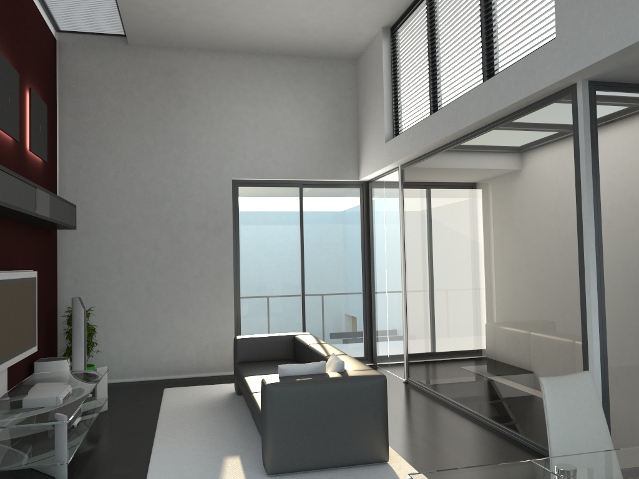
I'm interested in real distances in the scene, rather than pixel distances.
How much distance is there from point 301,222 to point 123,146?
2.63m

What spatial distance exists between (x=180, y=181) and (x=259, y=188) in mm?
1110

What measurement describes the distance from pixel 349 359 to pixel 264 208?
364 centimetres

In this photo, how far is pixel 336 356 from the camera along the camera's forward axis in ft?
14.7

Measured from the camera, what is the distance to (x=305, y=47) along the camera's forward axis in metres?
7.71

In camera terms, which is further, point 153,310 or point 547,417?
point 153,310

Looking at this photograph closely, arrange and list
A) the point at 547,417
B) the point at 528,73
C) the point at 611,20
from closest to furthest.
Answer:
1. the point at 547,417
2. the point at 611,20
3. the point at 528,73

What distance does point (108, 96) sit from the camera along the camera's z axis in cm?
738

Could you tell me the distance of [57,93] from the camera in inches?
285

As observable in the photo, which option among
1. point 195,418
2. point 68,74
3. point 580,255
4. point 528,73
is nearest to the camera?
point 580,255

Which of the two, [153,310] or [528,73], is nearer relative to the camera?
[528,73]

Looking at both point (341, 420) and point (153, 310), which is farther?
point (153, 310)

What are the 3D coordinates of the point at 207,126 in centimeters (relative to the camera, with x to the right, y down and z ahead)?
(-155, -156, 766)

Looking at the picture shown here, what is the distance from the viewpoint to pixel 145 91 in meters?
7.49

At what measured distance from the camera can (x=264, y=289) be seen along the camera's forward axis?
7845mm

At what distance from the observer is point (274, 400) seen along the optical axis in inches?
153

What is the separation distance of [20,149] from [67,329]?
101 inches

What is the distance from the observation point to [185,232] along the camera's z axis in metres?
7.53

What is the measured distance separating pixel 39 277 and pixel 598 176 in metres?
5.71

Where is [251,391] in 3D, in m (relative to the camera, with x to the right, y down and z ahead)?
(-0.60, 1.35, 4.88)

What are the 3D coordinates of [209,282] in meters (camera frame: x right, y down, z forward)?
(-1.51, 0.58, 7.57)

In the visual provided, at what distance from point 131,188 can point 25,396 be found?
3.36 meters

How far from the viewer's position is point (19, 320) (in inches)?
191
